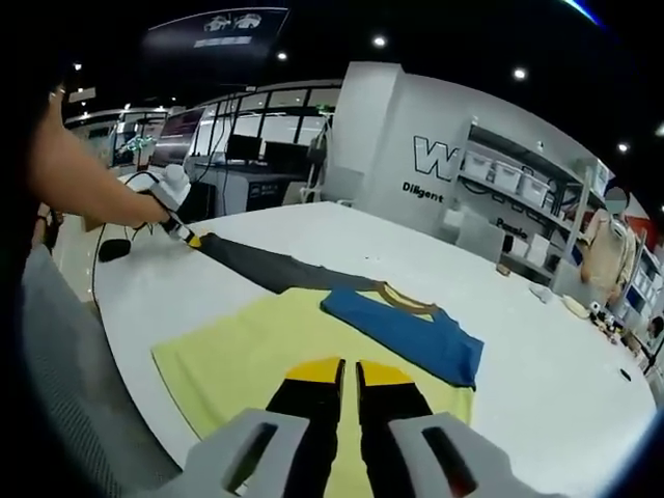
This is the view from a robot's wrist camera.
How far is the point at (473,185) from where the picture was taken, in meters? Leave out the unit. 2.20
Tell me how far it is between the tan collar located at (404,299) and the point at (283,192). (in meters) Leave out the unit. 2.34
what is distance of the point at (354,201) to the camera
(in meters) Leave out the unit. 2.37
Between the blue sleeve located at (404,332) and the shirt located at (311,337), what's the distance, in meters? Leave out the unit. 0.15
